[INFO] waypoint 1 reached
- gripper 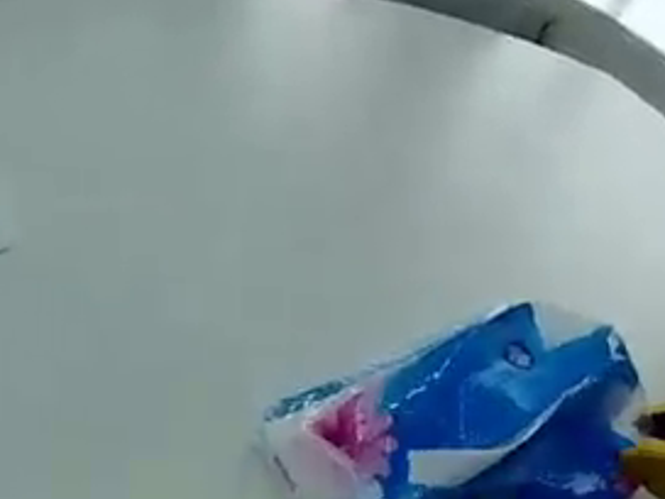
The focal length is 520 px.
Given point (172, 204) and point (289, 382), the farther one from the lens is point (172, 204).
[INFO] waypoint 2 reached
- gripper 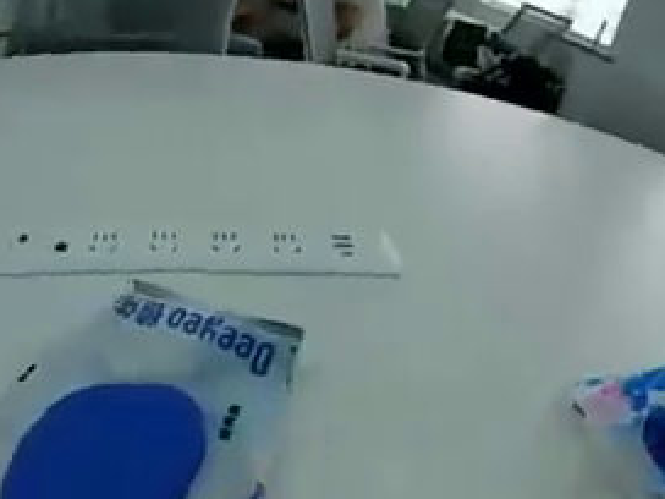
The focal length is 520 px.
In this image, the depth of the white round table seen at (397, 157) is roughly 50.3 centimetres.
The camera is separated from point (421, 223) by 40.3 centimetres.
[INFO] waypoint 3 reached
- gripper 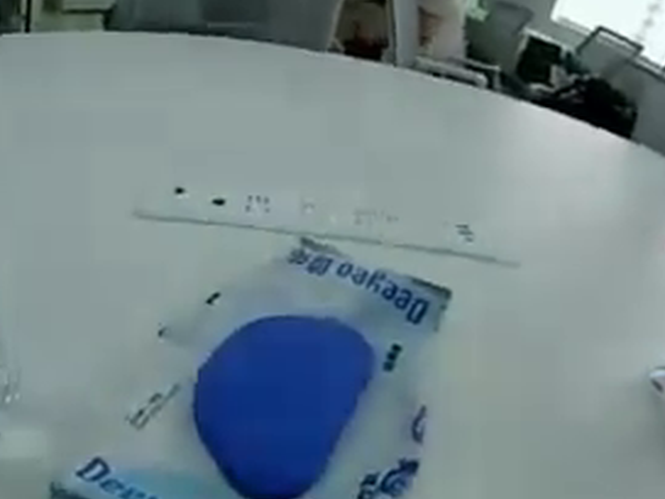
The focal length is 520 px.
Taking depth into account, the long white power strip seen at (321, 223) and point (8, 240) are 22.9 centimetres apart.
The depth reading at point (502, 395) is 26.3 centimetres.
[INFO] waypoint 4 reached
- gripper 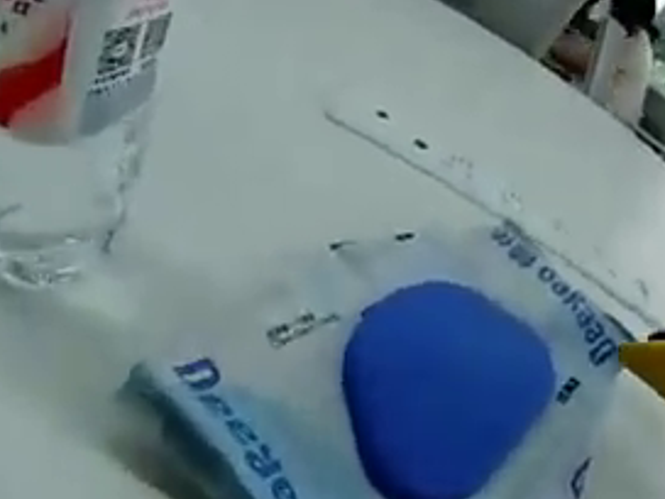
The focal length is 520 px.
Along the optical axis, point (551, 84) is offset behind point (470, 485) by 38.5 centimetres.
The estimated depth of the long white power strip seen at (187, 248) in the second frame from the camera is 33.9 centimetres.
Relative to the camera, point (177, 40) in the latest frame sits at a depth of 31.0 centimetres.
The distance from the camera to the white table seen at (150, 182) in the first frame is 26.2 centimetres.
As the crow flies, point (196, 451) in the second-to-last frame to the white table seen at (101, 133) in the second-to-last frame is 35.9 centimetres.
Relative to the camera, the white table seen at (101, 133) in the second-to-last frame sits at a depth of 46.0 centimetres.
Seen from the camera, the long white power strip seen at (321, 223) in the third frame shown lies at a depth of 37.3 centimetres.
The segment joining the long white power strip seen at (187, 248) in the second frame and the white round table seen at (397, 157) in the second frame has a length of 24.4 centimetres.
